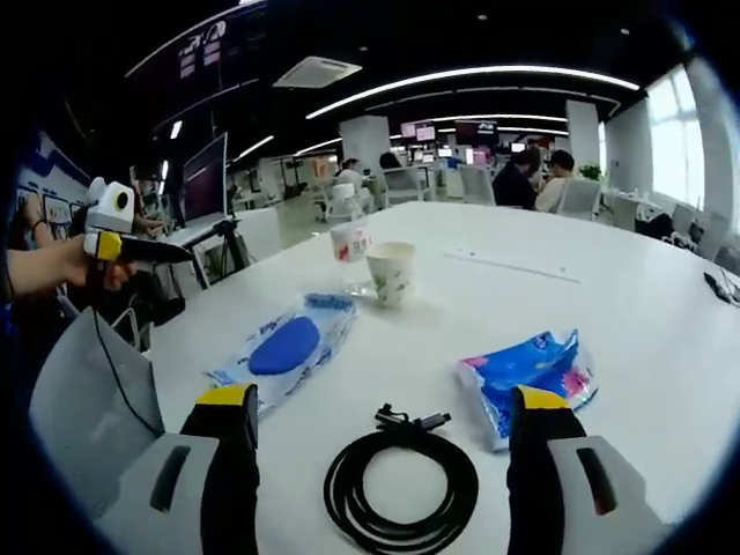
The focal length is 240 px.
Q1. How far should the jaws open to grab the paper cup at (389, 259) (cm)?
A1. 5.7

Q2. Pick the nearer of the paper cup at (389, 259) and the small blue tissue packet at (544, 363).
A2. small blue tissue packet

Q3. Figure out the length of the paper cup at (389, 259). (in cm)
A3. 9.5

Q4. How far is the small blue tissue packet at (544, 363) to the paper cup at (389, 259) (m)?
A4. 0.220

